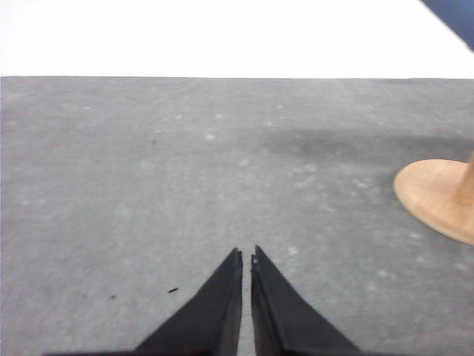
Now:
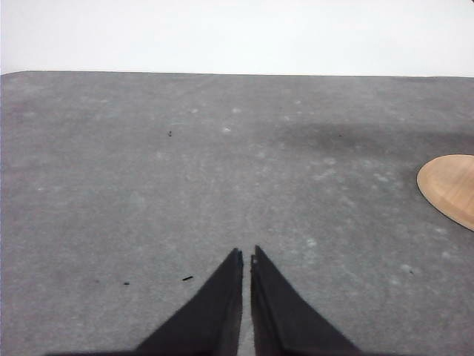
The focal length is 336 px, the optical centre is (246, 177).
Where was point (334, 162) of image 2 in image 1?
[315, 168]
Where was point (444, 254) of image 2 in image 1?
[418, 260]
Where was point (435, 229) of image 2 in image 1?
[411, 235]
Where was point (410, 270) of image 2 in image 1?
[387, 276]
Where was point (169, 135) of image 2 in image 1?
[153, 143]
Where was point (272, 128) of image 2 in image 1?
[255, 135]
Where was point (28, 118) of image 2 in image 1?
[10, 127]
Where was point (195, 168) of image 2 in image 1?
[180, 177]
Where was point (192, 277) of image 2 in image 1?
[178, 289]
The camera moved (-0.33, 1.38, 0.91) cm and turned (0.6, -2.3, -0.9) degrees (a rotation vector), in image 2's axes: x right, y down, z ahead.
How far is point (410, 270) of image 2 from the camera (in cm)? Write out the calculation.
Match in image 1: (387, 276)
Lens distortion: small
With the camera's turn undone = (387, 276) rotated by (-0.6, 2.3, 0.9) degrees = (402, 284)
Shift in y = 284 - 270 = 14 px
Pixels from centre = 284 - 177 = 107 px
Depth = (focal length * move down - pixels from centre * move ahead) / shift = (336 * 1.38 - 107 * 0.91) / 14 = (463.68 - 97.37) / 14 = 366.31 / 14 = 26.2 cm
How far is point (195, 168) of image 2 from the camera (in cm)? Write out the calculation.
Match in image 1: (180, 177)
Lens distortion: small
With the camera's turn undone = (180, 177) rotated by (-0.6, 2.3, 0.9) degrees = (194, 180)
Shift in y = 180 - 168 = 12 px
Pixels from centre = 180 - 177 = 3 px
Depth = (focal length * move down - pixels from centre * move ahead) / shift = (336 * 1.38 - 3 * 0.91) / 12 = (463.68 - 2.73) / 12 = 460.95 / 12 = 38.4 cm
